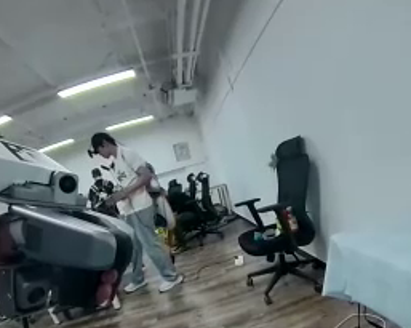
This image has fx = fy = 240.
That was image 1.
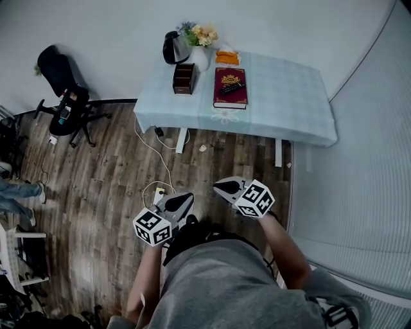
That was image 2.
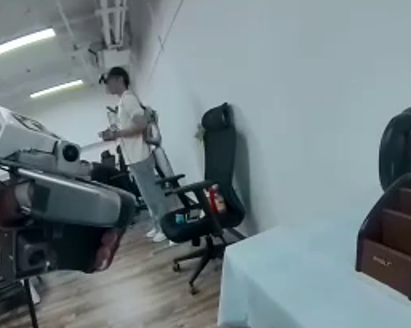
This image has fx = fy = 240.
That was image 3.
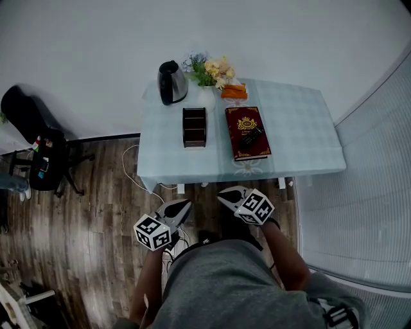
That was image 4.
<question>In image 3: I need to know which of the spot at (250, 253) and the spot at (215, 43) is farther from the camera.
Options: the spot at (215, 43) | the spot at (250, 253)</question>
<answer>the spot at (215, 43)</answer>
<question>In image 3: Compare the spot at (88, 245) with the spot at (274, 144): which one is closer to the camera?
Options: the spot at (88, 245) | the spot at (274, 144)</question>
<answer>the spot at (88, 245)</answer>
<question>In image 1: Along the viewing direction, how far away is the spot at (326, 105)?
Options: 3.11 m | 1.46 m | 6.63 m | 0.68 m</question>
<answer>1.46 m</answer>
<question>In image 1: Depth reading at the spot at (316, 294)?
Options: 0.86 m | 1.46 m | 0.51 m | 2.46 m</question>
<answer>1.46 m</answer>
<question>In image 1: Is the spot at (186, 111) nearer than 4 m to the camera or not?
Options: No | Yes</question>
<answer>No</answer>
